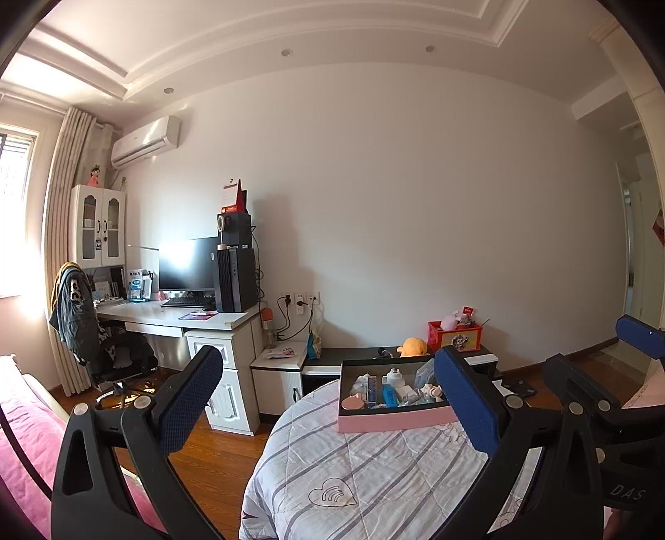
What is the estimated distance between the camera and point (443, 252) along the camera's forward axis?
157.5cm

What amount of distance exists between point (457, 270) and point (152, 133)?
264.4 cm

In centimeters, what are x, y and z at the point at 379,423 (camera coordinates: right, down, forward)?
(10.2, 28.6, 42.1)

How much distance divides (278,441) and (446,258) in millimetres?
1529

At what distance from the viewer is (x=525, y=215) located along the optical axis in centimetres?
148.5

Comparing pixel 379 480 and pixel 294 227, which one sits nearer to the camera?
pixel 379 480

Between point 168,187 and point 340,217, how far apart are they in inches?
57.17

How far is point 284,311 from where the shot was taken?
1683mm

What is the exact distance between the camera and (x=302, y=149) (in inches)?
64.18

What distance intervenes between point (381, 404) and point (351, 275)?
119.2 centimetres

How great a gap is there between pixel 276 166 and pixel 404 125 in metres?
0.962

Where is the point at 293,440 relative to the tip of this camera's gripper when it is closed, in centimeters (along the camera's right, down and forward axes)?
(-6.2, 27.7, 27.2)

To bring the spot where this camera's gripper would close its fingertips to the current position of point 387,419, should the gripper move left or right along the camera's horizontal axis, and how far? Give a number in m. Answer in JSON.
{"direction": "right", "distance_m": 0.117}

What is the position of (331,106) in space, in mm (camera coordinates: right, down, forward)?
(34, -1221, 1591)

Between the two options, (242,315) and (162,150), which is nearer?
(242,315)

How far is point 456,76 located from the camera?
1.456 meters

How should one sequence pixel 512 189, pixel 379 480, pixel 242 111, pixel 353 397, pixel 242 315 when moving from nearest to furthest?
pixel 379 480
pixel 353 397
pixel 242 315
pixel 512 189
pixel 242 111

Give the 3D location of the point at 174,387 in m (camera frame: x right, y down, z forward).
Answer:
(-0.055, 0.041, 0.074)

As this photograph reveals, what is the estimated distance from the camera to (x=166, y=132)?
1560 millimetres

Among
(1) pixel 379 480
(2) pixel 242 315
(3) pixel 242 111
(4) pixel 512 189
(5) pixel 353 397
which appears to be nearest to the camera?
(1) pixel 379 480

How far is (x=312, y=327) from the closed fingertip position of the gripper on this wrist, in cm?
157.1

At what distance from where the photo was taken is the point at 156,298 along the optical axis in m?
1.774

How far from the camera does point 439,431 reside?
39.0 cm

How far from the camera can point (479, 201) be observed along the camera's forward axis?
5.008 ft

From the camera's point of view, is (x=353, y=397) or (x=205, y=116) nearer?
(x=353, y=397)

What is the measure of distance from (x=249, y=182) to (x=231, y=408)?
1474 mm

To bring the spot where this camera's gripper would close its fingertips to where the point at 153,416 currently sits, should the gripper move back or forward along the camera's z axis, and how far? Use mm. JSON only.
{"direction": "back", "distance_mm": 71}
